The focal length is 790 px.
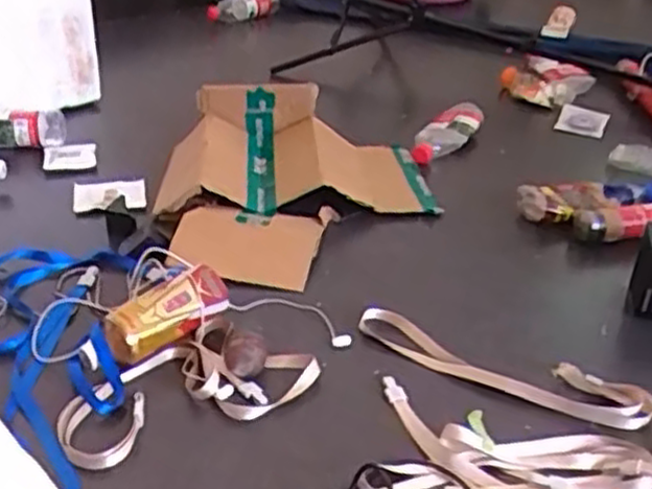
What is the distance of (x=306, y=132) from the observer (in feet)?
4.269

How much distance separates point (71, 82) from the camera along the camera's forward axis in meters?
1.461

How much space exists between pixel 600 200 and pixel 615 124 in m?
0.476

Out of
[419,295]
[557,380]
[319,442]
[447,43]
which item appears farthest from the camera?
[447,43]

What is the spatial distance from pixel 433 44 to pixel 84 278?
99.8cm

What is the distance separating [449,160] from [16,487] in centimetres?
119.4

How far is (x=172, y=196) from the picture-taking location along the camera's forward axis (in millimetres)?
1185

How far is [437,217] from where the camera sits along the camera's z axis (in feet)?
3.946

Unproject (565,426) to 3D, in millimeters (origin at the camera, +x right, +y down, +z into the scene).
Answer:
(247, 188, 830)

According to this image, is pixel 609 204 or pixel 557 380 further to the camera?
pixel 609 204

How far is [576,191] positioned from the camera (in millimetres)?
1184

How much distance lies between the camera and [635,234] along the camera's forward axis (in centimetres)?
114.0

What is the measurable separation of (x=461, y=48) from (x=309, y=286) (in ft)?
2.666

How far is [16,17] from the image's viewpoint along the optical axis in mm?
1399

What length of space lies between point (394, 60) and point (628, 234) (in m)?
0.870

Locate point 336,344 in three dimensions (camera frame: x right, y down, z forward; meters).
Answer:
(0.013, 0.119, 0.943)

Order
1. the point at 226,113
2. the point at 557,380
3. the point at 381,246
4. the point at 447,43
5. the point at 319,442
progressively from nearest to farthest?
the point at 319,442, the point at 557,380, the point at 381,246, the point at 226,113, the point at 447,43

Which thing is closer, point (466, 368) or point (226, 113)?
point (466, 368)

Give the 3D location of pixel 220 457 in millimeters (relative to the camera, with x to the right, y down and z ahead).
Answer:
(-103, 209, 775)

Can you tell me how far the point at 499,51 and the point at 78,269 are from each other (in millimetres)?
1031

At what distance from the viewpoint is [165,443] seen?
0.801 metres

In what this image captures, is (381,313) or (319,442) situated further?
(381,313)

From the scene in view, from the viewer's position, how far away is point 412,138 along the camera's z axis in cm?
143.8
